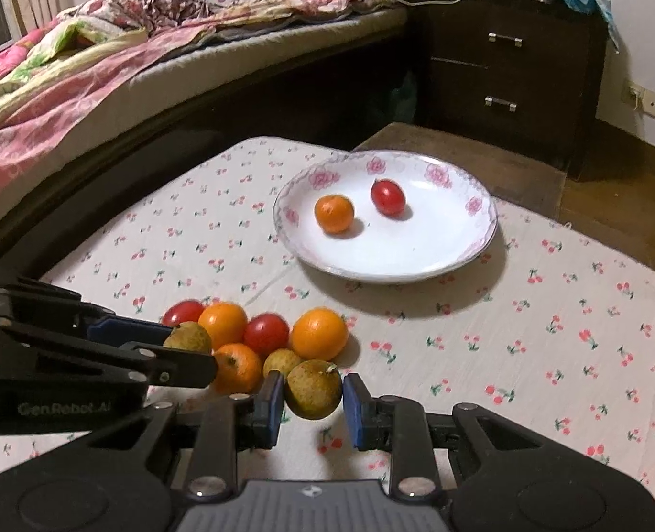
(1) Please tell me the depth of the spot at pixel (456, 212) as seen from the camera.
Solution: 305 millimetres
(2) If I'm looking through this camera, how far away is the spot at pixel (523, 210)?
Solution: 312 millimetres
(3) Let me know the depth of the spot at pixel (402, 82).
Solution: 937 millimetres
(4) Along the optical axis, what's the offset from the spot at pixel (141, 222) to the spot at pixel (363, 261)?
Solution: -83 millimetres
